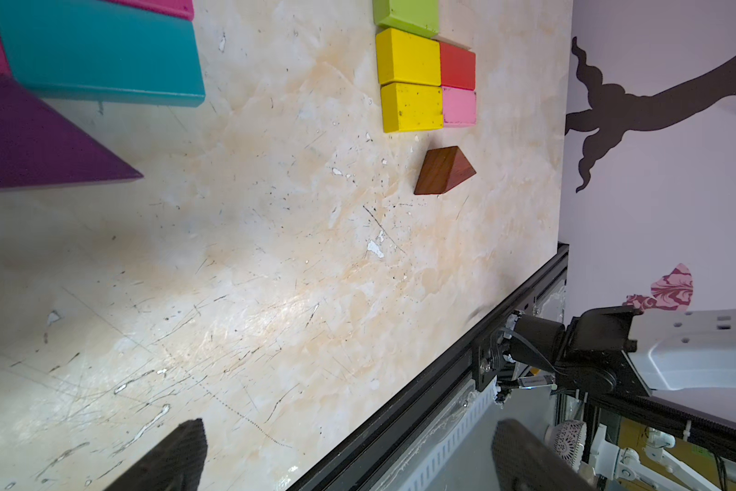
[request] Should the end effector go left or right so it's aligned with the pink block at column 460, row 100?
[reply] Right
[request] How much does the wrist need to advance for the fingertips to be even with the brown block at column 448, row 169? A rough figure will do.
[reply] 20 centimeters
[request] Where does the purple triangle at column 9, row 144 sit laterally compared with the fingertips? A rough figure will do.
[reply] 10 centimeters left
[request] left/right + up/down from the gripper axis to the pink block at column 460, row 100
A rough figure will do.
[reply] 10 centimeters right, 9 centimeters up
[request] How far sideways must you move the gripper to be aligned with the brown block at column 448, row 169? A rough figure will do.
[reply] 8 centimeters right
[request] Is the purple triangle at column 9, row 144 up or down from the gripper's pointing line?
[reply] Up
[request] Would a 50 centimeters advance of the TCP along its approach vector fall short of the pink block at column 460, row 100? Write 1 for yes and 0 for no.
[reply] 0
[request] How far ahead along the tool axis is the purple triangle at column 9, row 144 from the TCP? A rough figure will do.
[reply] 3 centimeters
